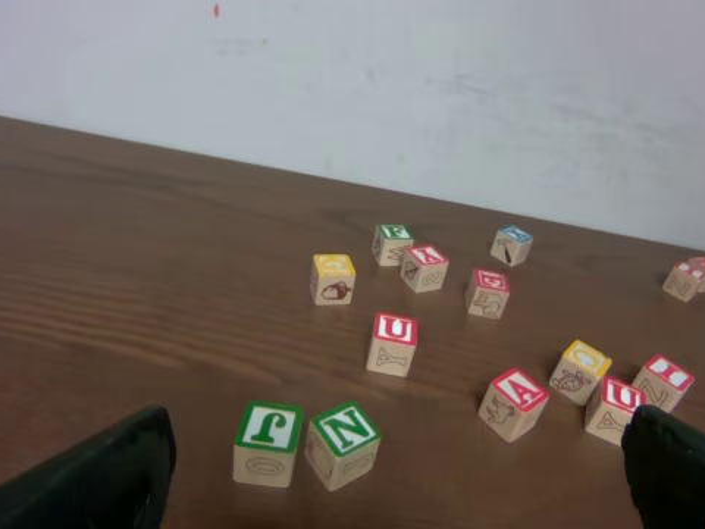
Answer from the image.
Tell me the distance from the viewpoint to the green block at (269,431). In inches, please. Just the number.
9.7
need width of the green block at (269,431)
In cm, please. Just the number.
3.0
